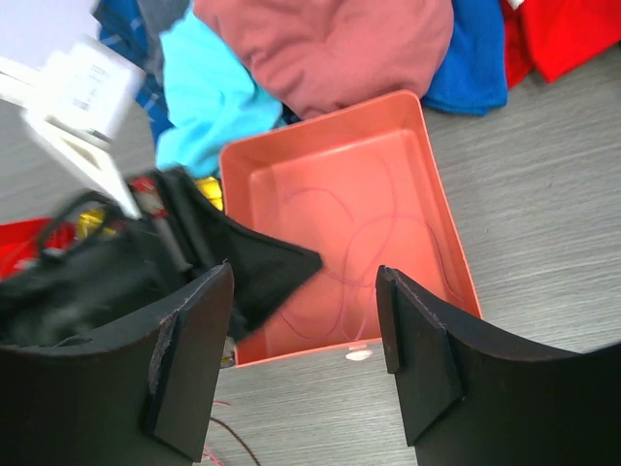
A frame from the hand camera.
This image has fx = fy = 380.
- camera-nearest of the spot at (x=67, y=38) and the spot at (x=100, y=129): The spot at (x=100, y=129).
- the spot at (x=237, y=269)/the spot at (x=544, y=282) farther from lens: The spot at (x=544, y=282).
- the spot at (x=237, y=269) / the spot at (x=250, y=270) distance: 1 centimetre.
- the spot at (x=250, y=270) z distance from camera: 22 centimetres.
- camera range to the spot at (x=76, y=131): 16 centimetres.
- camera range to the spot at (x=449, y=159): 35 centimetres.
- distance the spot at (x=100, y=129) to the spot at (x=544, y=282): 32 centimetres.
